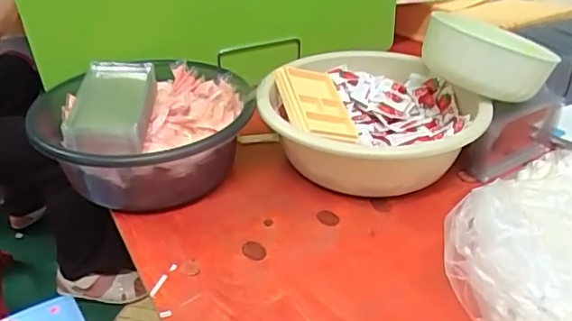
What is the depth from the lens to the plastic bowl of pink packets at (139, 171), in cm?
68.5
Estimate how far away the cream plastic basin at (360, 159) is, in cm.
69.7
